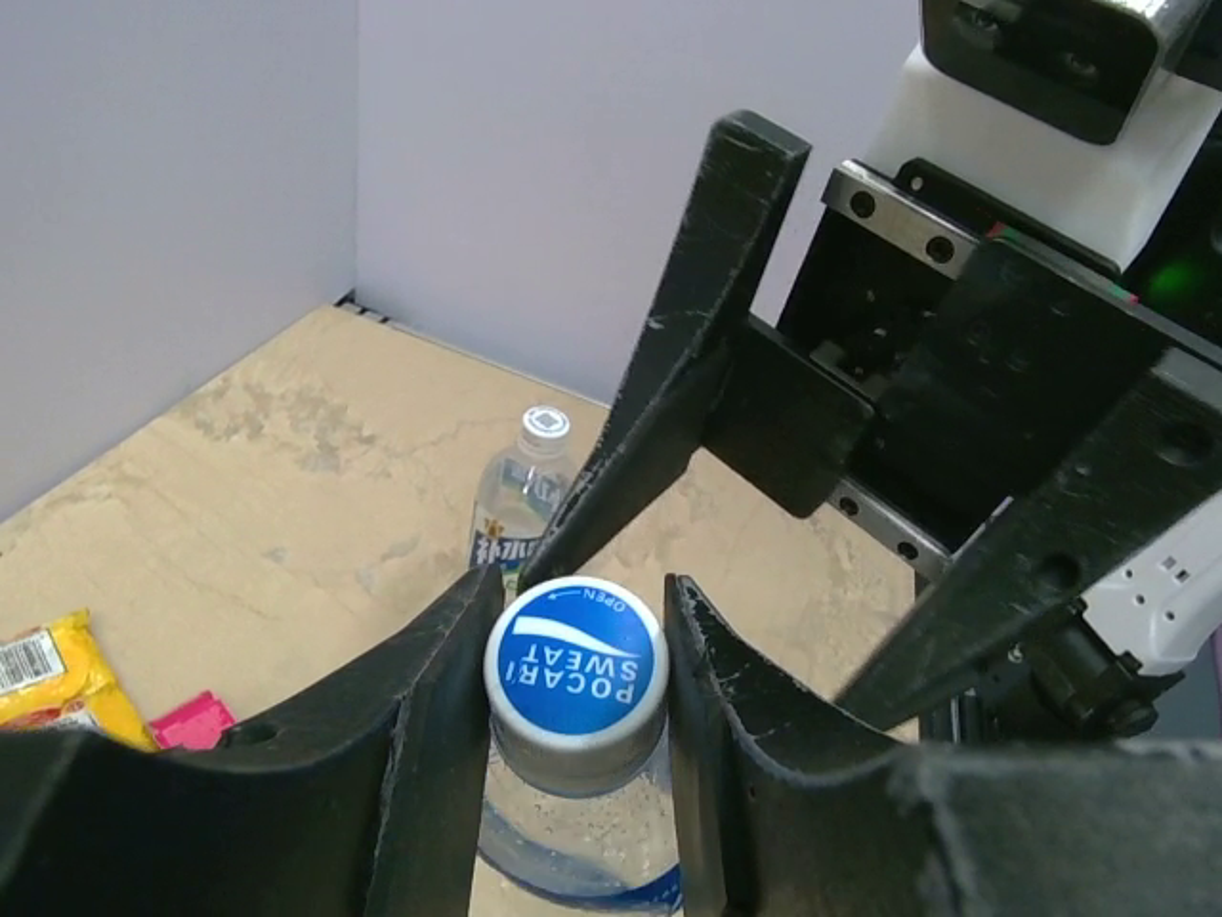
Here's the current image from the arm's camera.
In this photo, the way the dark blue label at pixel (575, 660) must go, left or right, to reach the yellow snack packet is left.
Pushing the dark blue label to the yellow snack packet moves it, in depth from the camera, farther
